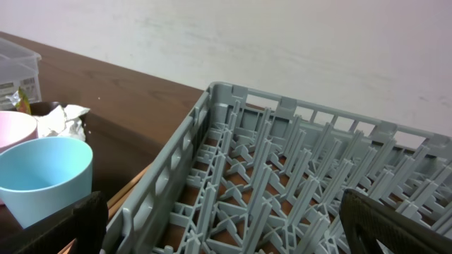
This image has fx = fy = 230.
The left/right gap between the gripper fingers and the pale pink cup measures 9 inches left.
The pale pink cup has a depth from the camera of 10 inches.
